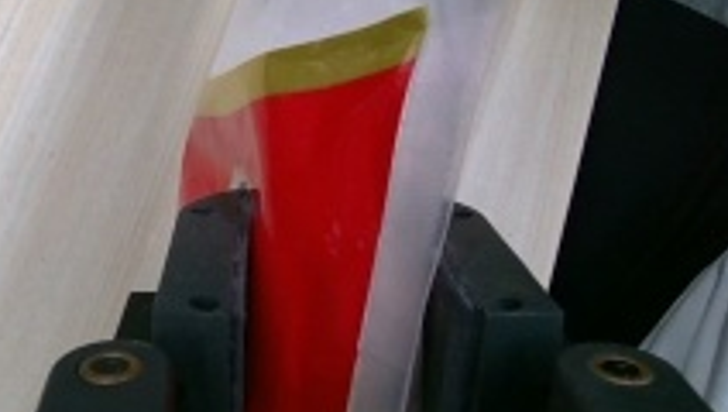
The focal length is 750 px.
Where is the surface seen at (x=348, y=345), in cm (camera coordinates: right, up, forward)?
(-0.2, -1.7, 9.1)

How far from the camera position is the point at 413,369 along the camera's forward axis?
0.09 meters

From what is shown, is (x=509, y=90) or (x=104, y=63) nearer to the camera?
(x=104, y=63)

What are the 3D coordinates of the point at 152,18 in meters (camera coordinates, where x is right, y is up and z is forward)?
(-0.081, 0.071, 0.282)

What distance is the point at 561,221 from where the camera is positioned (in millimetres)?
300

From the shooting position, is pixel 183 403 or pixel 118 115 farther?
pixel 118 115

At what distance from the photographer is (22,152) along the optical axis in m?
0.25

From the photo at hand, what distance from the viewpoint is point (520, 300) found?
0.283 feet

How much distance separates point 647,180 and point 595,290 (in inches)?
2.51

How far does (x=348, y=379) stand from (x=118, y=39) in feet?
0.73

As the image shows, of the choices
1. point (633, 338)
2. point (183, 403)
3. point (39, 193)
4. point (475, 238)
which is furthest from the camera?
point (633, 338)

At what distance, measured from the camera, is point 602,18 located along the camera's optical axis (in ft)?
1.09

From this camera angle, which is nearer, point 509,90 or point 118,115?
point 118,115

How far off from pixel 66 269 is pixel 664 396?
0.22 m

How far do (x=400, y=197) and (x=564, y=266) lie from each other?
1.061 ft

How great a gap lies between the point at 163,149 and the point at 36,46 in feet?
0.20

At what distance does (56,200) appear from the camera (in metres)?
0.25

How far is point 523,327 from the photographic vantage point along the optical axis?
84 millimetres

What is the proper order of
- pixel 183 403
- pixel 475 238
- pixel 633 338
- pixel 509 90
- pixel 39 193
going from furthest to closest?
pixel 633 338 → pixel 509 90 → pixel 39 193 → pixel 475 238 → pixel 183 403

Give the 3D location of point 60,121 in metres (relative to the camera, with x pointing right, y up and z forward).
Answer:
(-0.110, 0.030, 0.261)

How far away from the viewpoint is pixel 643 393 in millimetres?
75

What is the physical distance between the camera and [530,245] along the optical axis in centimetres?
29.4

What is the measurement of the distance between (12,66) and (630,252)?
0.30m
